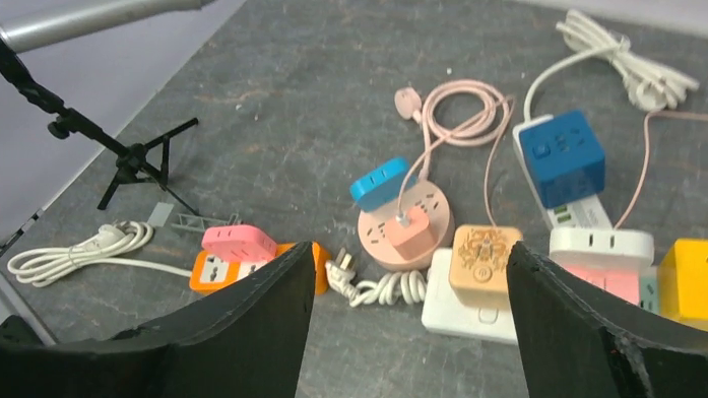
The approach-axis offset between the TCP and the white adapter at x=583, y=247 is 7 cm.
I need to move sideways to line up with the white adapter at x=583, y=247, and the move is 11 cm right.
